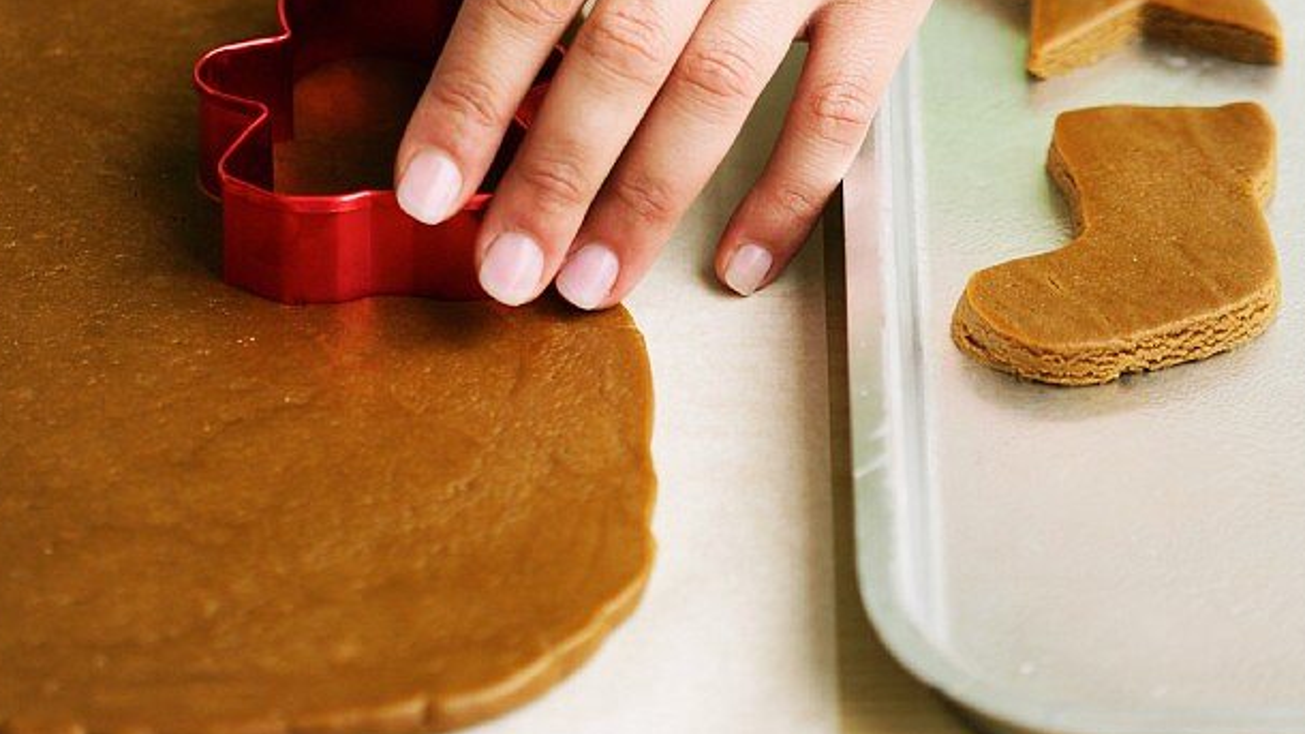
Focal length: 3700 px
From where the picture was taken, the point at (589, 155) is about 71.3 centimetres away.
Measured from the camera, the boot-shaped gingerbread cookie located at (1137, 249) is 72.9 centimetres away.
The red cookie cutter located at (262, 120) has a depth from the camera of 73.9 centimetres.
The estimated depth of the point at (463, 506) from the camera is 67.3 centimetres.
